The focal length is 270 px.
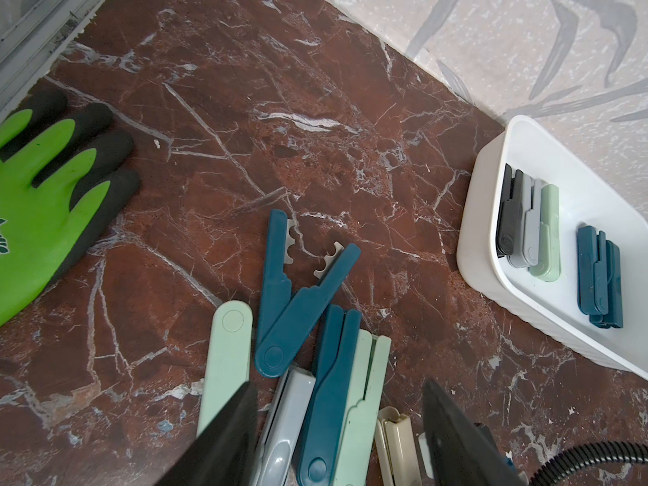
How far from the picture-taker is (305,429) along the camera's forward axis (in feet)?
0.764

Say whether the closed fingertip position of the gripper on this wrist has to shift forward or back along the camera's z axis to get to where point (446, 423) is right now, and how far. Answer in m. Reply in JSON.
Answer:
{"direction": "back", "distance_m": 0.023}

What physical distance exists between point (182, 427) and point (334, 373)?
0.127 metres

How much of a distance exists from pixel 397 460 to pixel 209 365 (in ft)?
0.620

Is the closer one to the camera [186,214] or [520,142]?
[186,214]

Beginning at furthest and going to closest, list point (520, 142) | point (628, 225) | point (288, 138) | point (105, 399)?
1. point (628, 225)
2. point (520, 142)
3. point (288, 138)
4. point (105, 399)

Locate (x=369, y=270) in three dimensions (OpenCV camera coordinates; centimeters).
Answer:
(5.4, 2.9, 31.0)

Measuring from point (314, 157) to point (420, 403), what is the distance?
0.284 metres

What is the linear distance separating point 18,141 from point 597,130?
74.8cm

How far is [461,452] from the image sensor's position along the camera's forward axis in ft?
0.211

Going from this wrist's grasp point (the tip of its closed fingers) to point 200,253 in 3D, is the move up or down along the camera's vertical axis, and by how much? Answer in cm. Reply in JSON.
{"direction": "up", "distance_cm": 4.1}

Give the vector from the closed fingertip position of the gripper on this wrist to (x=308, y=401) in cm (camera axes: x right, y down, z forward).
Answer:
(-1.8, 7.1, 12.9)

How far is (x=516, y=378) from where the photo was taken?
1.146 feet

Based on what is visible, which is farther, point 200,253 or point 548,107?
point 548,107

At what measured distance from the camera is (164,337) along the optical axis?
0.768 feet

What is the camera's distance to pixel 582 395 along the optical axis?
1.261 ft

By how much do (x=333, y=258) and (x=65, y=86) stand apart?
0.279 meters

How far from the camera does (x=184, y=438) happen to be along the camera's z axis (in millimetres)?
223

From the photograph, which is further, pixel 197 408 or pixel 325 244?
pixel 325 244

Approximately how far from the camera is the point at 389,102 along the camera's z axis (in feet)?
1.238

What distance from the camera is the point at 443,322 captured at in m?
0.329

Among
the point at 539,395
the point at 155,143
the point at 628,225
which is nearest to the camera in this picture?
the point at 155,143

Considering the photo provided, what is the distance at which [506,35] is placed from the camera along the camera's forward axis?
1.222 ft

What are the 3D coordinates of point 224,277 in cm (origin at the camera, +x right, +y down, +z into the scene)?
(-9.2, 3.0, 25.8)

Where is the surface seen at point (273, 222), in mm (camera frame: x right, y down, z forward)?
(-47, -19, 265)

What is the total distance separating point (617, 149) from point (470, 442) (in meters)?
0.668

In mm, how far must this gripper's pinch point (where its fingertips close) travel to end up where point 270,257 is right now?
173
